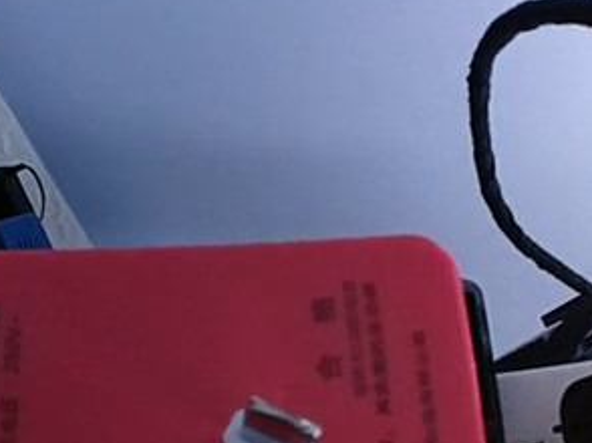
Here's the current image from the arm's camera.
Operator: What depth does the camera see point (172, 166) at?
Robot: 73.4 centimeters.
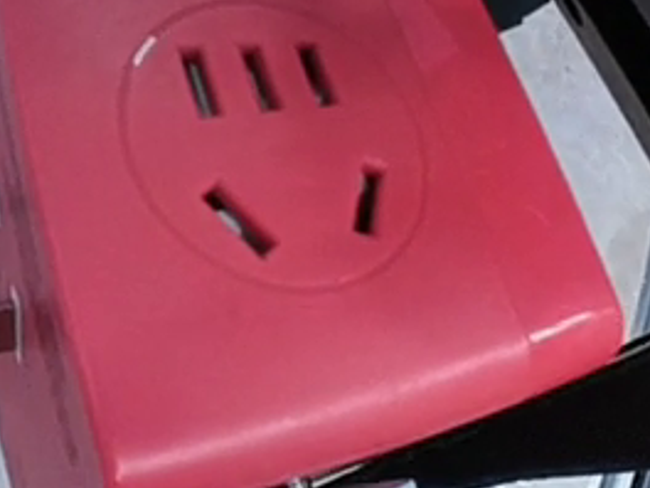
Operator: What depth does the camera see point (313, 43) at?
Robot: 8.7 centimeters.
